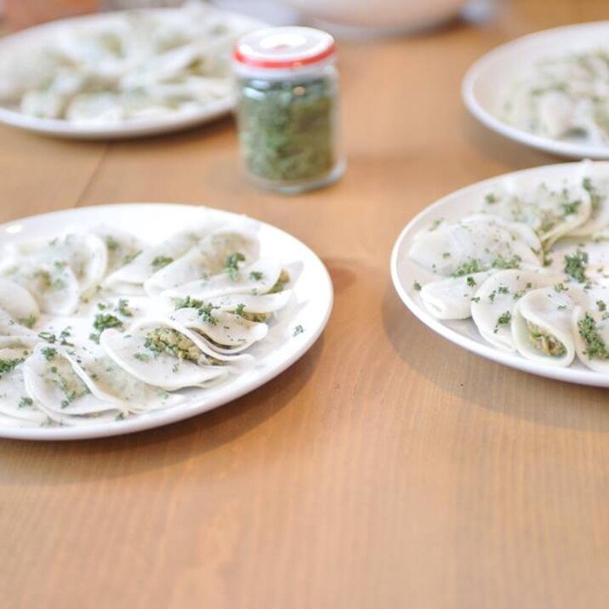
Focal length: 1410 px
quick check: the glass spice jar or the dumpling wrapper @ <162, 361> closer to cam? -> the dumpling wrapper
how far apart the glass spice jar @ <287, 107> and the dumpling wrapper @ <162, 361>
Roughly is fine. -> 20 cm
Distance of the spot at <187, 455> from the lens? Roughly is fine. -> 64 cm
